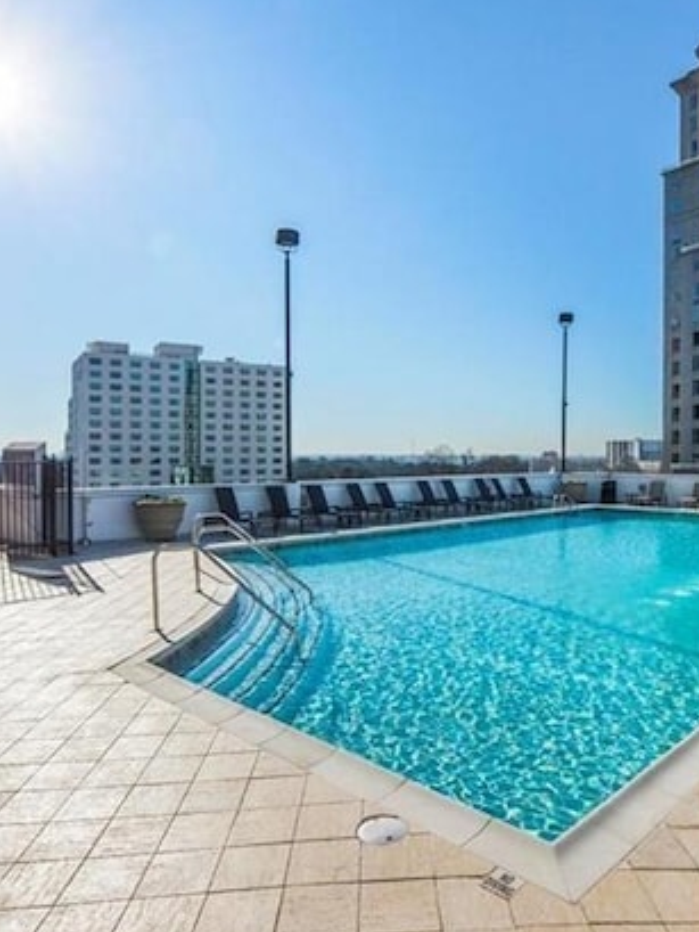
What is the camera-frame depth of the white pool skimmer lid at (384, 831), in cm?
276.0
